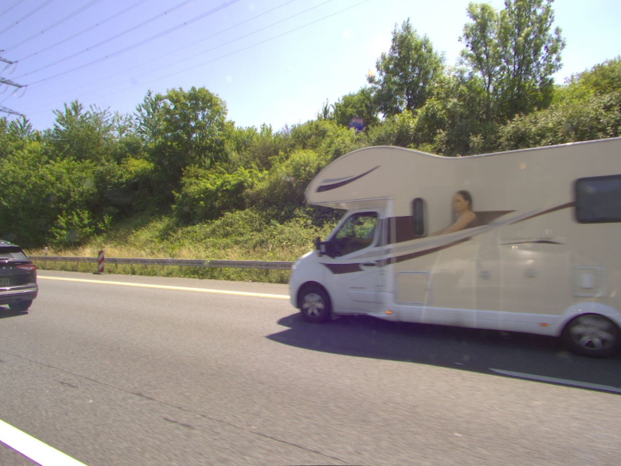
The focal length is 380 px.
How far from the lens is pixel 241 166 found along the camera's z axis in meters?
26.6

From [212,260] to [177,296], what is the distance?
21.2ft

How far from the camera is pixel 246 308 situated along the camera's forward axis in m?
8.92

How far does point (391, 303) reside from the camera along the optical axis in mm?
6296

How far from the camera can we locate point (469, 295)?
5.54 metres

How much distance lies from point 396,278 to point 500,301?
5.29 feet

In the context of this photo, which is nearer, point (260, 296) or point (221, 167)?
point (260, 296)

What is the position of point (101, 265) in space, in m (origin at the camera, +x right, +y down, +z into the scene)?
(-10.83, 1.64, 20.18)

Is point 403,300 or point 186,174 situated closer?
point 403,300

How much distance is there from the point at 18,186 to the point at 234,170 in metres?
19.2

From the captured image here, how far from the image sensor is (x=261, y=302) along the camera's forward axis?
9.70m

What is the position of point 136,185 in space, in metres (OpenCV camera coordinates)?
(-14.71, -3.84, 32.88)

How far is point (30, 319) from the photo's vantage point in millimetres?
7706

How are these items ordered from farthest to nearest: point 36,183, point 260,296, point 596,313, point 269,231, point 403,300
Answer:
point 36,183 > point 269,231 > point 260,296 > point 403,300 > point 596,313

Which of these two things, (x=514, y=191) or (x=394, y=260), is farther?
(x=394, y=260)

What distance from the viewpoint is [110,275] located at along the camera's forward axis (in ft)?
59.6

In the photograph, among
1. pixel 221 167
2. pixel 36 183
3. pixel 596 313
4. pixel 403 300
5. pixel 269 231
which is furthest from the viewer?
pixel 36 183

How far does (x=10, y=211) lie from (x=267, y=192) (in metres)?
24.3

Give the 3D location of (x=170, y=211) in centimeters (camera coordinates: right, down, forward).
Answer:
(-1111, -159, 3067)

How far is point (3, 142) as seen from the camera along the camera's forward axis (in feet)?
145

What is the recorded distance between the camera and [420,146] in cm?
598

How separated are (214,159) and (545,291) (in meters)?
28.4

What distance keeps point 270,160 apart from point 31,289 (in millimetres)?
21506
